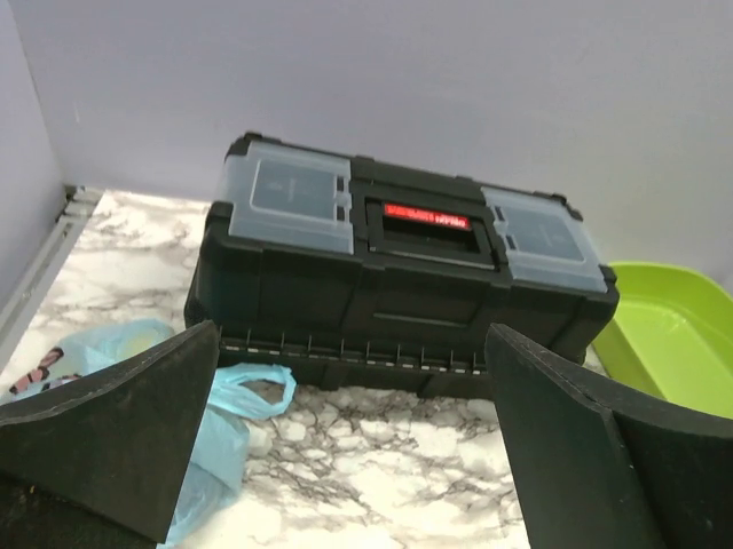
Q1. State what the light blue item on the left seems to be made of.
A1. Thin plastic

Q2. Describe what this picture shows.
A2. A black toolbox with clear lid compartments sits on a marble-patterned surface, with a light blue plastic bag on the left, a lime green container on the right, and dark gripper fingers in the foreground.

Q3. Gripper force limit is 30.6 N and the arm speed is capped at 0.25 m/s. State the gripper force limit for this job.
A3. The gripper force limit is 30.6 N.

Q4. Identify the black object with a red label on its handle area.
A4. It is a toolbox.

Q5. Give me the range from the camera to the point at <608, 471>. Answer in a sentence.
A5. The range from the camera to the point at <608, 471> is 2.9 inches.

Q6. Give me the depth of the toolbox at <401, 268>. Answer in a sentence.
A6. The distance between the camera and the toolbox at <401, 268> comes out to 15.0 inches.

